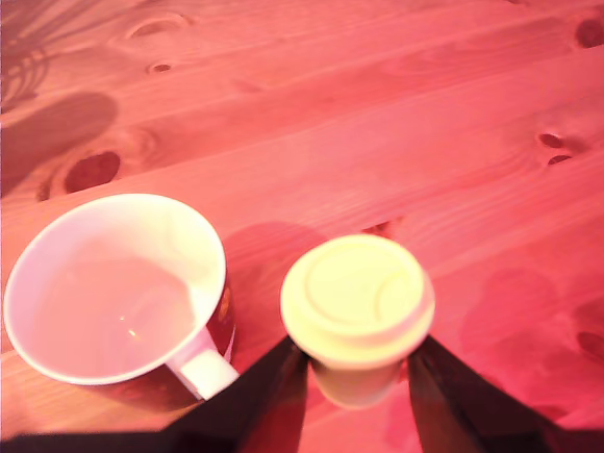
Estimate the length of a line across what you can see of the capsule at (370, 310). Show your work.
Physical size ≈ 3.0 cm
Edge pixels: (303, 349), (428, 278)
Apparent size = √((428 - 303)² + (349 - 278)²) = 144 px
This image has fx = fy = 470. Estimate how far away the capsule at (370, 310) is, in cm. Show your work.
Depth = focal length · physical size / apparent size = 470 · 3.0 / 144 = 9.8 cm
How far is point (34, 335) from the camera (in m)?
0.172
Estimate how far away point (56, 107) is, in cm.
33.6
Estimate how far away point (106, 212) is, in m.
0.188
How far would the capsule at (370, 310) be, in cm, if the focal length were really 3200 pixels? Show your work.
Depth = focal length · physical size / apparent size = 3200 · 3.0 / 144 = 66.7 cm
